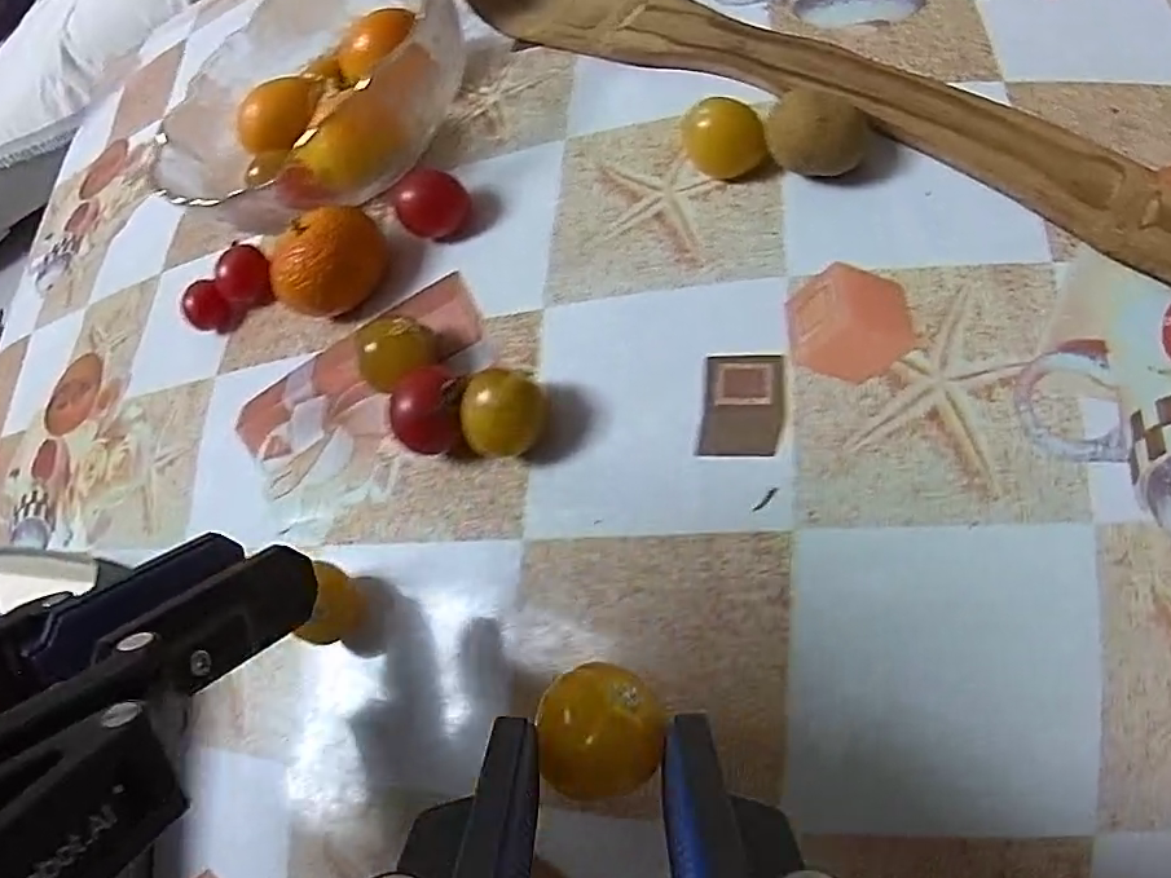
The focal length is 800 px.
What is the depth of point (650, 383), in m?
0.190
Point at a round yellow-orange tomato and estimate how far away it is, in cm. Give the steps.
Pixel: (599, 731)
Edges: (593, 662), (611, 799)
Span in the image = sqrt((611 - 593)**2 + (799 - 662)**2) = 138 px
Physical span ~ 2.2 cm
Depth = focal length * physical span / span in the image = 800 * 2.2 / 138 = 12.8 cm
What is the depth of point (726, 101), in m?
0.181
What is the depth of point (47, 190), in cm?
133.3
